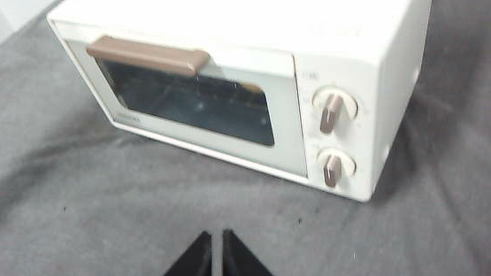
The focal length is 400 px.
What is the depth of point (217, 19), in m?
0.357
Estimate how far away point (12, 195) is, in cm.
56.5
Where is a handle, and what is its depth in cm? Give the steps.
Position in the image: (156, 57)
Endpoints: (145, 68), (149, 43)
Span in pixels = sqrt((149 - 145)^2 + (68 - 43)^2) = 25 px
True span ≈ 2.5 cm
Distance from the camera = focal length * true span / span in pixels = 400 * 2.5 / 25 = 40.0 cm
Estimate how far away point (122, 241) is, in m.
0.472
